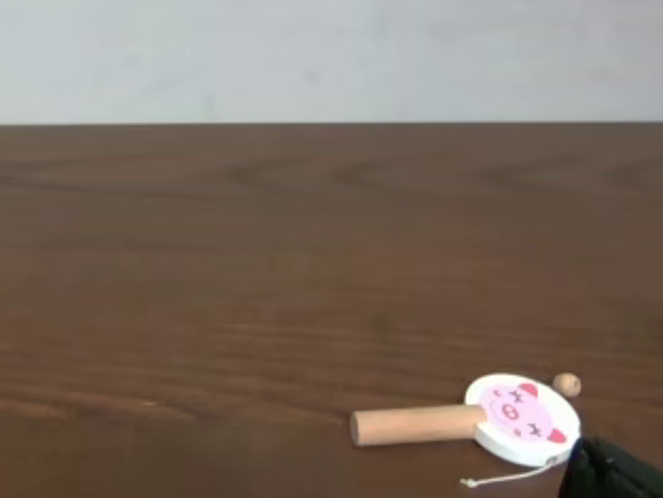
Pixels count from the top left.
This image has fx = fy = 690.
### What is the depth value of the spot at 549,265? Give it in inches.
17.5 in

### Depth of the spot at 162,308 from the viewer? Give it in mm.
386 mm

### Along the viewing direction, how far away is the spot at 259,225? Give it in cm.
46.7 cm

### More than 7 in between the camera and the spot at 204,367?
yes

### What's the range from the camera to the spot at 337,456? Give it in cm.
30.9 cm

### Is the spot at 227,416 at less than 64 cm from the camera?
yes

